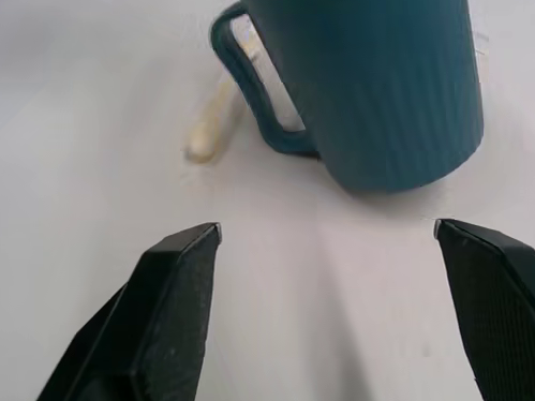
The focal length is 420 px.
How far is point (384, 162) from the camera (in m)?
0.162
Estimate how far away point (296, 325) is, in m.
0.154
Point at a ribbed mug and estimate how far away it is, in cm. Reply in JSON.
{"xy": [370, 63], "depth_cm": 13.7}
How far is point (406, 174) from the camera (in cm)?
16.3
